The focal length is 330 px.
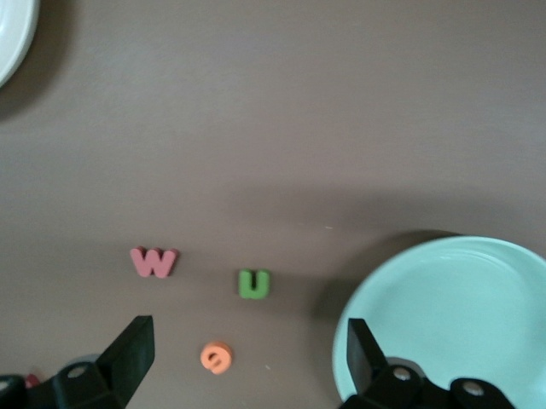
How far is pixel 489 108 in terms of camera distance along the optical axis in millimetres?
253

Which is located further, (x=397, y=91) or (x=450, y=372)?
(x=450, y=372)

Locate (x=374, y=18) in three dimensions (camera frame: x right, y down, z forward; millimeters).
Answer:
(74, -139, 242)

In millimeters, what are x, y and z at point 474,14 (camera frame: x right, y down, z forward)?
(147, -142, 241)

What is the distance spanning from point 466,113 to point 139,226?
276 mm

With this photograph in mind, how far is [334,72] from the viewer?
249mm

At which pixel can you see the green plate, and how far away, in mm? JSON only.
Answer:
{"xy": [451, 316], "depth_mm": 280}

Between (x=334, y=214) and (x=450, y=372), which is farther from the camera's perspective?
(x=450, y=372)

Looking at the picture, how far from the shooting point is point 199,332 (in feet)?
0.951

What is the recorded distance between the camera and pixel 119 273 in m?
0.280

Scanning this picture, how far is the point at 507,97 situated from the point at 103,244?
0.343 meters

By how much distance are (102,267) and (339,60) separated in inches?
10.07

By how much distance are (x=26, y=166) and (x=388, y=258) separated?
0.305 metres

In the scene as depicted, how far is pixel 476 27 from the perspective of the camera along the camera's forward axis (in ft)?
0.797

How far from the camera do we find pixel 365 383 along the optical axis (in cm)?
11.8

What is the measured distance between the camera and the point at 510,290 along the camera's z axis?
272mm

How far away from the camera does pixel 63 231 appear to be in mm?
273
